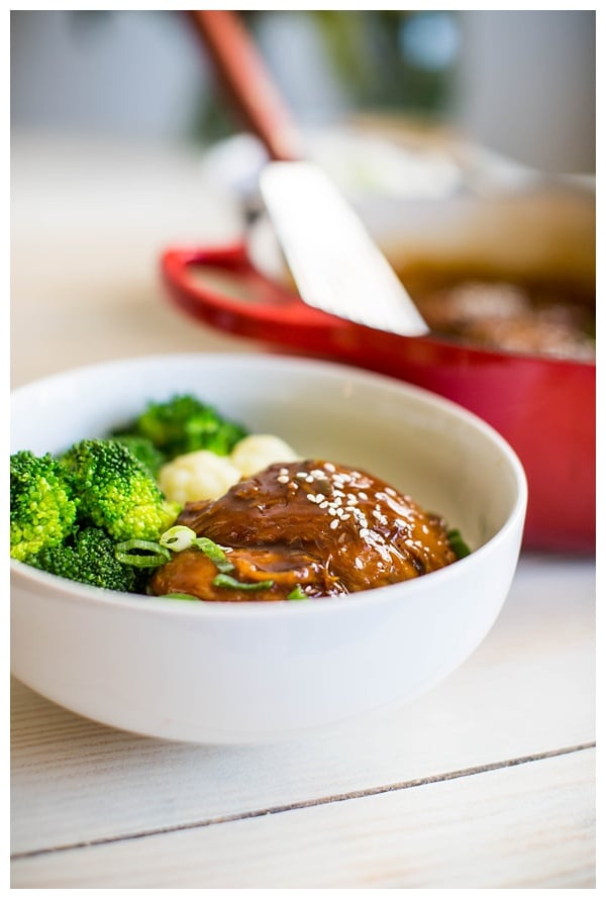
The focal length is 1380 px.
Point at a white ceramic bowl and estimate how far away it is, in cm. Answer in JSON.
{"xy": [270, 637], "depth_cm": 37.3}
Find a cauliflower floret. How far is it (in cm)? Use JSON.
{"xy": [197, 477], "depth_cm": 47.4}
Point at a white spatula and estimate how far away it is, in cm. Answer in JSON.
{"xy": [306, 198], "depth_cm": 64.4}
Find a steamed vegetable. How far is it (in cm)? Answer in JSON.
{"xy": [186, 427], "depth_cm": 49.9}
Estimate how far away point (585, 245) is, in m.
0.71
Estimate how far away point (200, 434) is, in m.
0.50
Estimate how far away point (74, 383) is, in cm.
49.6
